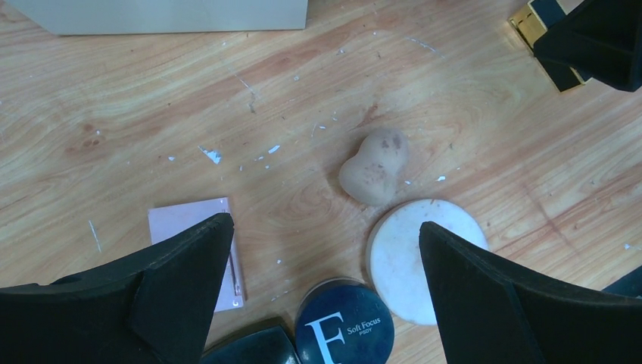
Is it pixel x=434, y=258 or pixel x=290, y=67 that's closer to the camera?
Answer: Pixel x=434, y=258 is nearer the lens.
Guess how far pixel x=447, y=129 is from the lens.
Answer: About 24.7 centimeters from the camera.
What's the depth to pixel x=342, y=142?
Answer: The camera is 23.7 centimeters from pixel x=342, y=142.
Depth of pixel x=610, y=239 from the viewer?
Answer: It's 25.7 centimeters away.
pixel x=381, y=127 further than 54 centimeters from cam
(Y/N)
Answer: N
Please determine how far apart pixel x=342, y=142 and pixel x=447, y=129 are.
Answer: About 8.1 centimeters apart.
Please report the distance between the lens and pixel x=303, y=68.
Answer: That's 23.7 centimeters.
